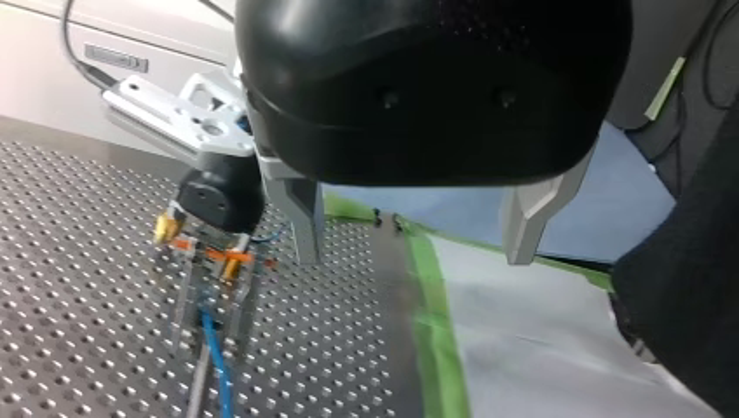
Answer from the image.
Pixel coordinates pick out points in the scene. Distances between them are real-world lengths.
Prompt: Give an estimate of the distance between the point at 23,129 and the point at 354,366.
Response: Close to 19.5 inches.

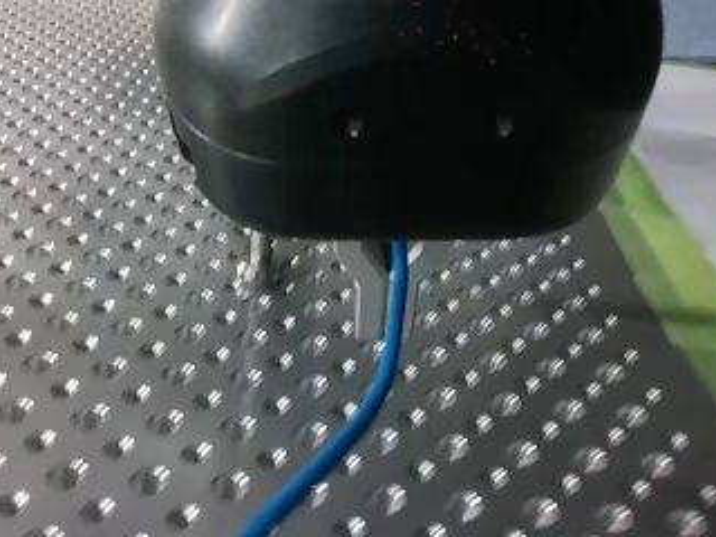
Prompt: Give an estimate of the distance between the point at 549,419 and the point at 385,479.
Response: Close to 2.3 inches.

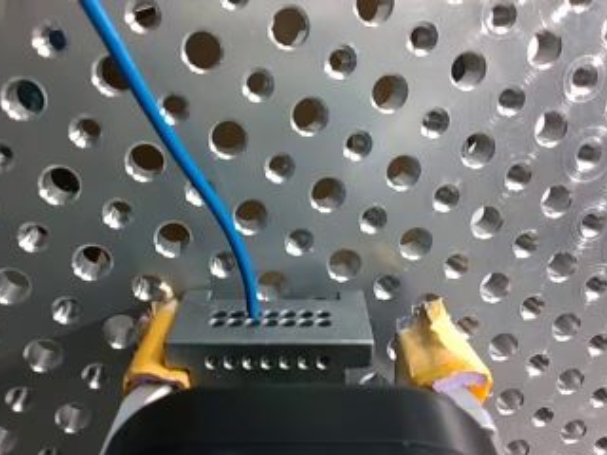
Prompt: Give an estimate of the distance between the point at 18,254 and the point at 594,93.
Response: Close to 5.9 inches.

